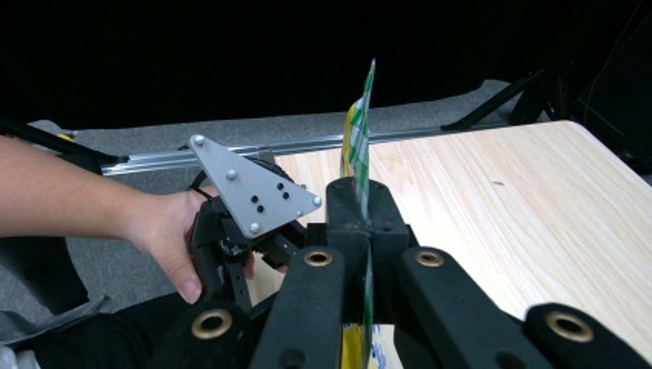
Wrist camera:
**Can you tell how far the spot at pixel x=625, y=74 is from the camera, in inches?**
47 in

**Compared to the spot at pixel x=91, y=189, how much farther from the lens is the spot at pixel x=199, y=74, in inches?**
34 in

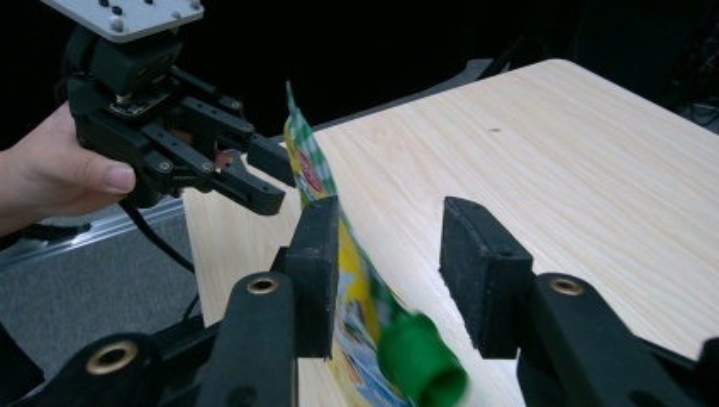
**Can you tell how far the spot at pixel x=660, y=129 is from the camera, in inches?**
18 in

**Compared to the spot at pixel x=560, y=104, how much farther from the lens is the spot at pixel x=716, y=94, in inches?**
40 in

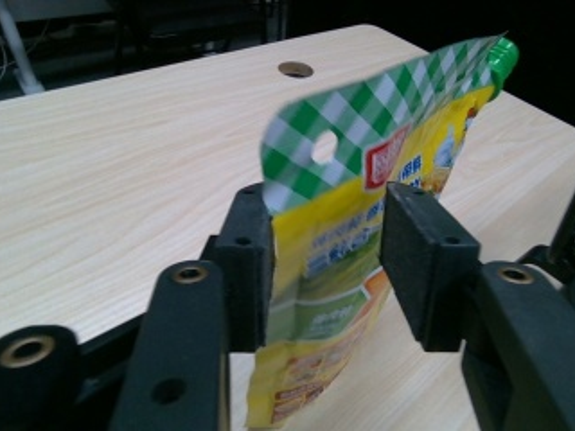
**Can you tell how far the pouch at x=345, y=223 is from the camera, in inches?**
4 in

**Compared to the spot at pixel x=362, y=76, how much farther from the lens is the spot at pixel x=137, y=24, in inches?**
22 in

